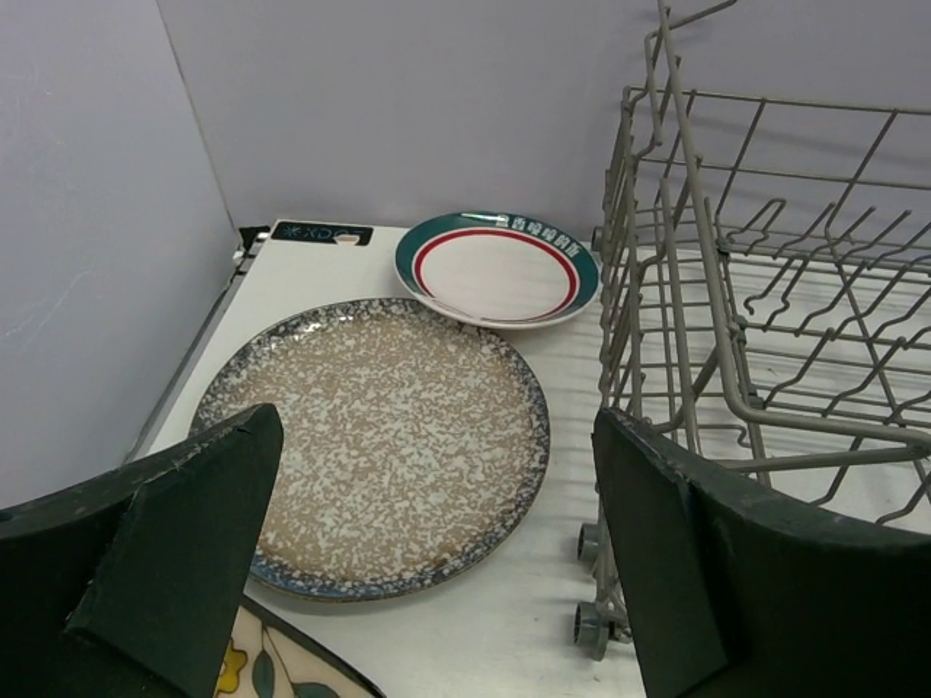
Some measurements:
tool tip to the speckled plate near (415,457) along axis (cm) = 13.1
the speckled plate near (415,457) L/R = left
